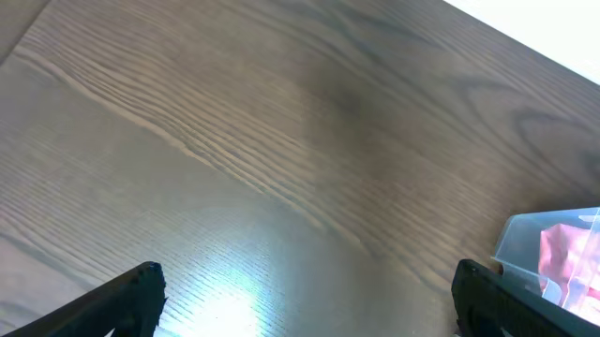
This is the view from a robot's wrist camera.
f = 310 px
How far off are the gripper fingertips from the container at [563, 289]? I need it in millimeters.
Approximately 356 mm.
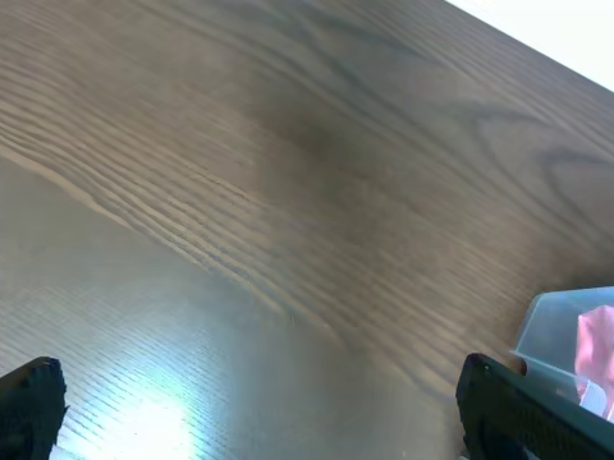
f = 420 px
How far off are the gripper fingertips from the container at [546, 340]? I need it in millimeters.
Approximately 383 mm.
